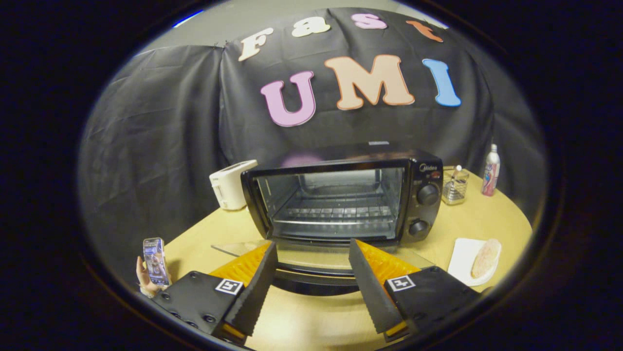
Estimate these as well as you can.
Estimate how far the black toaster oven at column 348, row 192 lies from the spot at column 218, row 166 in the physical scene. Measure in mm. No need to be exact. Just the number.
852
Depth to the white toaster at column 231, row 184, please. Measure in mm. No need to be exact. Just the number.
534
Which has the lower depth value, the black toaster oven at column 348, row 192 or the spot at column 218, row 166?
black toaster oven at column 348, row 192
